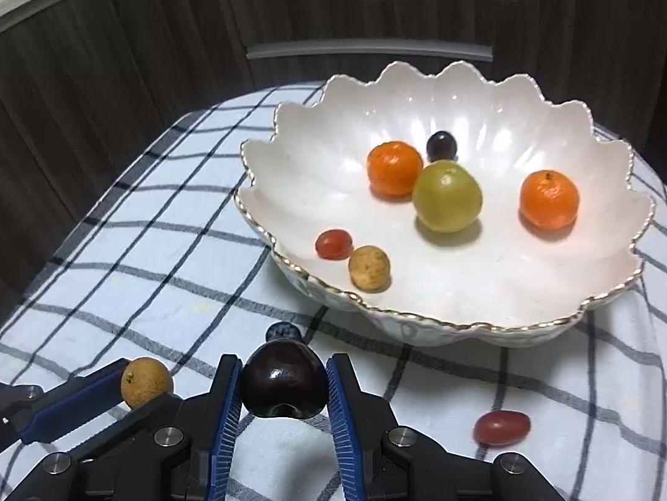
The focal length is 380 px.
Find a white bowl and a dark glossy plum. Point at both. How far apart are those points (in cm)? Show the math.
White bowl: at (505, 284), depth ≈ 20.7 cm
Dark glossy plum: at (283, 381), depth ≈ 10.6 cm
Difference across the image ≈ 13.8 cm
Depth difference = 20.7 − 10.6 = 10.1 cm
Distance = √(difference across the image² + depth difference²) = √(13.8² + 10.1²) = 17.1 cm
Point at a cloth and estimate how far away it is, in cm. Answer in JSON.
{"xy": [163, 273], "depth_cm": 28.6}
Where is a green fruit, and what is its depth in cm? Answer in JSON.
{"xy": [447, 198], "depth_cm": 21.7}
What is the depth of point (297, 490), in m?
0.164
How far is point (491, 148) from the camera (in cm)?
28.5
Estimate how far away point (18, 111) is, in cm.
67.6
